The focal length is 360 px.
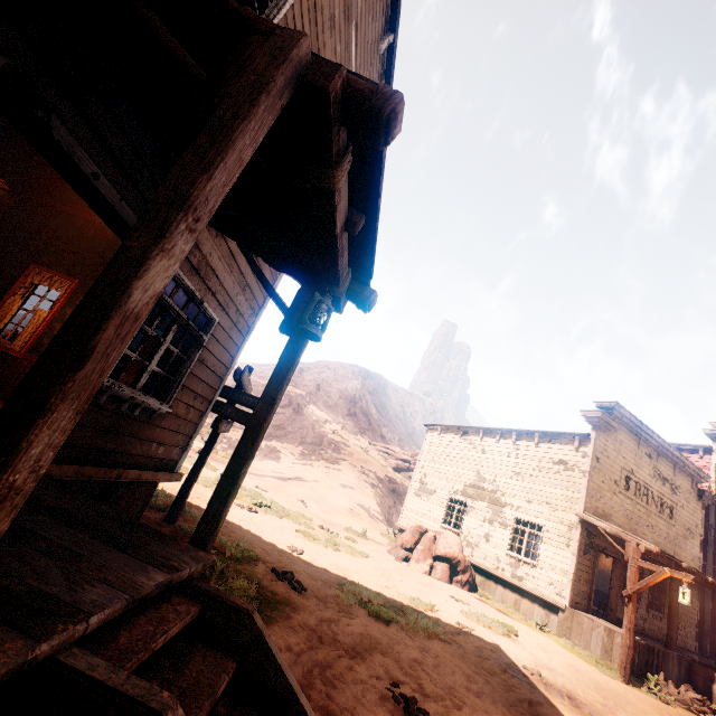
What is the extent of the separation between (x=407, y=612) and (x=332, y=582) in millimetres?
1637

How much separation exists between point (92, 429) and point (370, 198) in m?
3.73

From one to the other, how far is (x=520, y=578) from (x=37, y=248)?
18046 mm

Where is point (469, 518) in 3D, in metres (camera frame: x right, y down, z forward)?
(5.33, 7.69, 17.16)

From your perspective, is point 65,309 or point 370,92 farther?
point 65,309

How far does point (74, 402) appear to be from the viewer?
3.78 feet

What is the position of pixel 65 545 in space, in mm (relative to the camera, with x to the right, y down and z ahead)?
(-1639, 1050, 2006)

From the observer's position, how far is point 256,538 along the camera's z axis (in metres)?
8.25

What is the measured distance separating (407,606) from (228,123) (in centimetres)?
898

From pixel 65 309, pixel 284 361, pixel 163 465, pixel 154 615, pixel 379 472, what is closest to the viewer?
pixel 154 615

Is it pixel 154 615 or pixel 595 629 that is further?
pixel 595 629

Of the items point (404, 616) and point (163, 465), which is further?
point (404, 616)

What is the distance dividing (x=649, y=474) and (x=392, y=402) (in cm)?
6165

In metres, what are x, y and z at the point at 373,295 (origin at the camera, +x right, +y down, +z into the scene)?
(0.15, -0.61, 3.52)

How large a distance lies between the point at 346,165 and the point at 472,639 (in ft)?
30.9

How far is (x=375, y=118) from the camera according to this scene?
1743 mm

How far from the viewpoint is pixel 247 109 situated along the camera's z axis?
59.5 inches

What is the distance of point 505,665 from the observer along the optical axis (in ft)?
22.6

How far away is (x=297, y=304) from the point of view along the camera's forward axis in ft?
12.1

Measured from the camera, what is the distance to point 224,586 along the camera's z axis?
15.1ft

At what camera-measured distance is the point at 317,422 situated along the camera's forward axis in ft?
148

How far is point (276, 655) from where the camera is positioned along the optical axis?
2303 millimetres

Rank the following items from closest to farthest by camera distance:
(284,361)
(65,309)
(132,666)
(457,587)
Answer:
(132,666) < (284,361) < (65,309) < (457,587)
